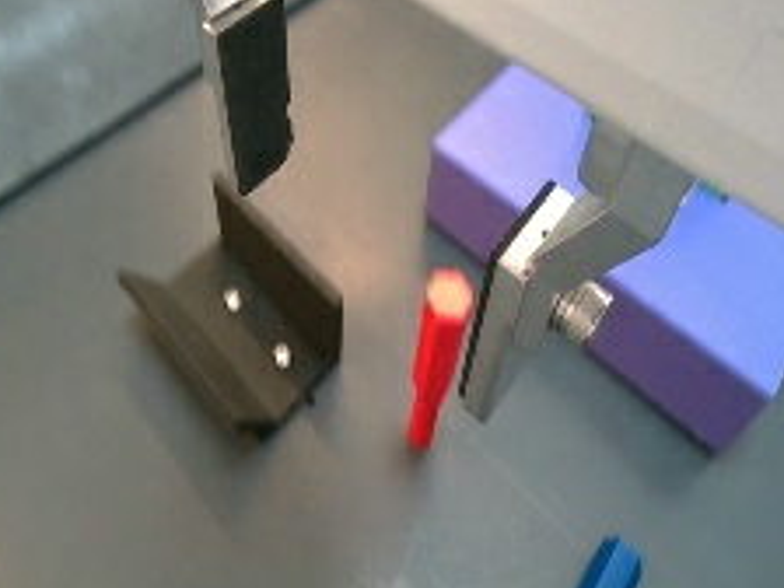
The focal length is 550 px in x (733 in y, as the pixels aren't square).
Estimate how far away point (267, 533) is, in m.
0.312
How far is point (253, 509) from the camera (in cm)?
31.9
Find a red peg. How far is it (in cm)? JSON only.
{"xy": [439, 355], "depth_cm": 27.0}
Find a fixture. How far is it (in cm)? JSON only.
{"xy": [239, 320], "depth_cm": 37.0}
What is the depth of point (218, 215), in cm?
38.8
